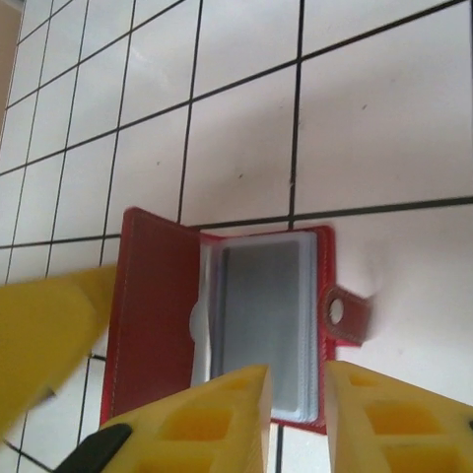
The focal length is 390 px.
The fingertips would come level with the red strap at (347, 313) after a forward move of 7.4 centimeters.
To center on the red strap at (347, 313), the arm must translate right.
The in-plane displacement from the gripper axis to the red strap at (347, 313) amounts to 2.4 centimeters right and 3.5 centimeters down.
